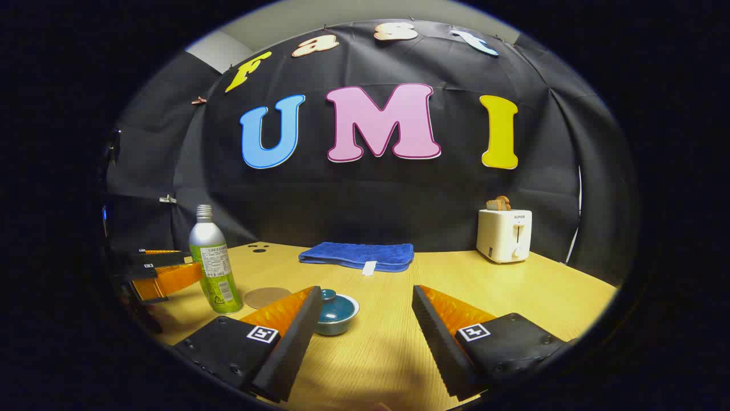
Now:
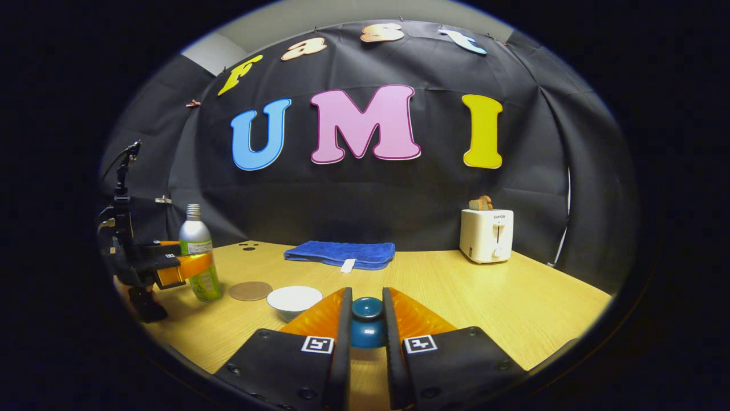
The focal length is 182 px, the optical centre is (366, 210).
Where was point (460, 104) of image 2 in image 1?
[478, 104]
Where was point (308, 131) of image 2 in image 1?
[324, 128]
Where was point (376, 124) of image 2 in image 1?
[396, 122]
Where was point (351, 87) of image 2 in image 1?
[368, 84]
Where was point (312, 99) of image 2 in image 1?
[328, 96]
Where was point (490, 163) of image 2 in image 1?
[507, 163]
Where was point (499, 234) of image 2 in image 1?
[519, 234]
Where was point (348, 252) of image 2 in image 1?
[366, 254]
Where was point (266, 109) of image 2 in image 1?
[278, 106]
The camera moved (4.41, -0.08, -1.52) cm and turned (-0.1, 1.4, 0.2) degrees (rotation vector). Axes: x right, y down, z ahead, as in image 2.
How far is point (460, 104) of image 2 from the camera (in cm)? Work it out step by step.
Match in image 1: (478, 104)
Lens distortion: too large to triangulate
Estimated depth ≈ 43.1 cm
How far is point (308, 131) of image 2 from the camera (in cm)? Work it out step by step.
Match in image 1: (324, 128)
Lens distortion: too large to triangulate
Estimated depth ≈ 55.0 cm
